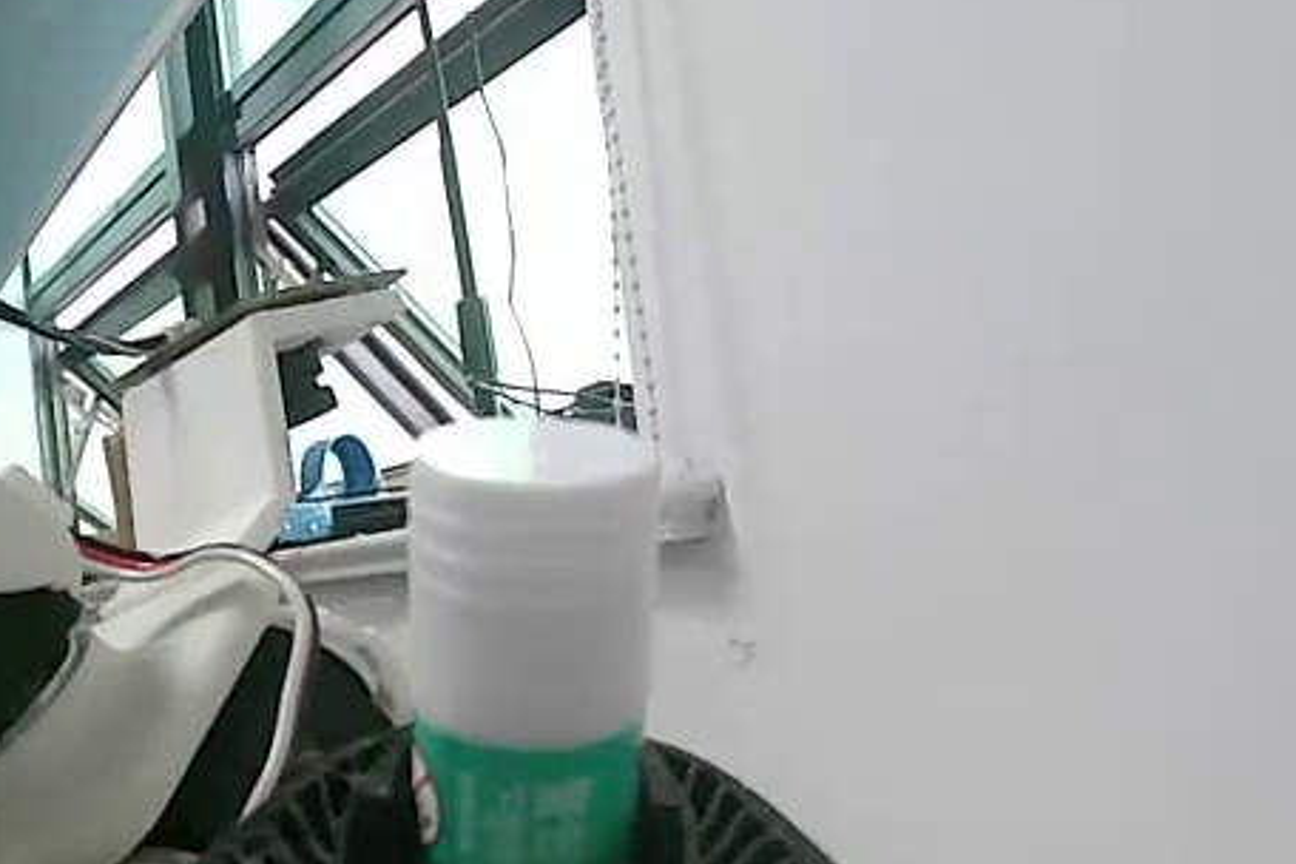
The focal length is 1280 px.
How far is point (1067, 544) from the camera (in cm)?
51.5
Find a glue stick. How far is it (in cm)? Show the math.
Location: (524, 731)
Endpoints: (433, 801), (638, 801)
Size in pixels = 638 - 433 = 205 px
Real size: about 1.9 cm
Distance = focal length * real size / size in pixels = 1280 * 1.9 / 205 = 11.9 cm
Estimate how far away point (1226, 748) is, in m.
0.46
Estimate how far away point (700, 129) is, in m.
0.68
